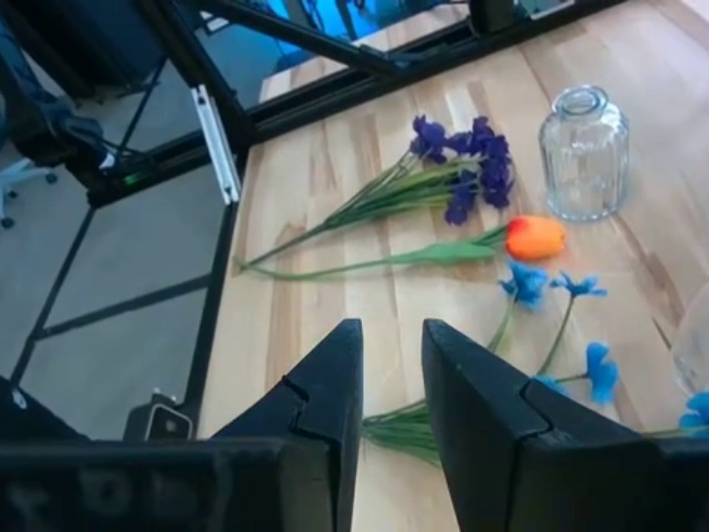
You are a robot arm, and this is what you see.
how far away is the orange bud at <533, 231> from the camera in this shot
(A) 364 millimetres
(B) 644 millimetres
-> A
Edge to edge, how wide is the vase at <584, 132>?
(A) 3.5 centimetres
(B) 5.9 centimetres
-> B
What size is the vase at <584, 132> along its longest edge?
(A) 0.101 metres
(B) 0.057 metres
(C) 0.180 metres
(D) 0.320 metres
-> A
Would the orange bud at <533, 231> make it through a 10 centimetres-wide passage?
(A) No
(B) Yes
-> B
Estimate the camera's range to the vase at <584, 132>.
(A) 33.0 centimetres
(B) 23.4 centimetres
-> A
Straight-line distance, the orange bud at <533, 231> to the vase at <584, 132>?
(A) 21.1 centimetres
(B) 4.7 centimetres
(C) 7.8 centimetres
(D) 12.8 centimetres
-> C
